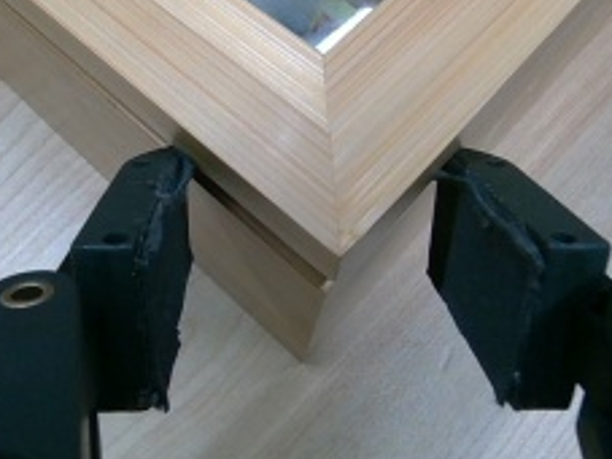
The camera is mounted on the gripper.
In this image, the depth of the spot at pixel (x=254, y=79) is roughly 0.090m.
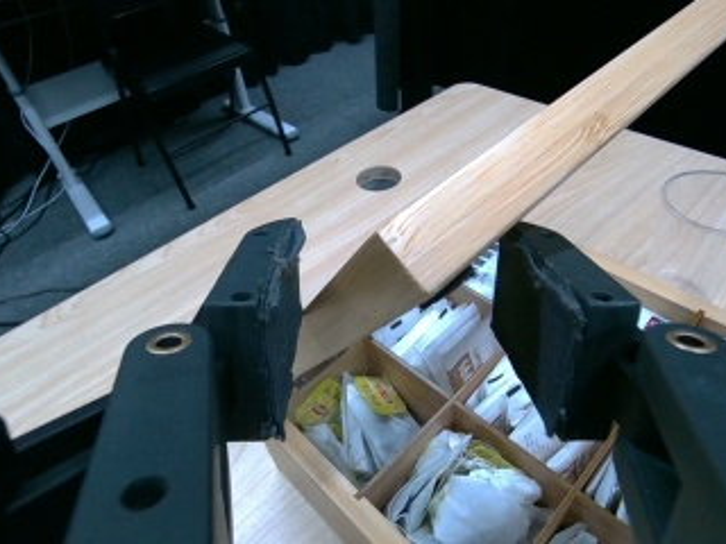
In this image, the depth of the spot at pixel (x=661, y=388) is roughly 0.064m.
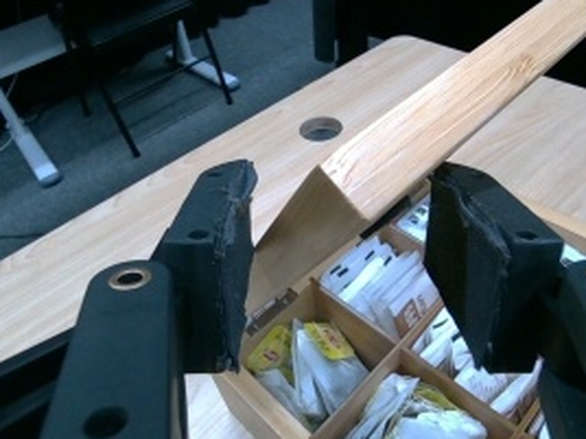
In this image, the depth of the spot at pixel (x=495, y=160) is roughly 0.470m.
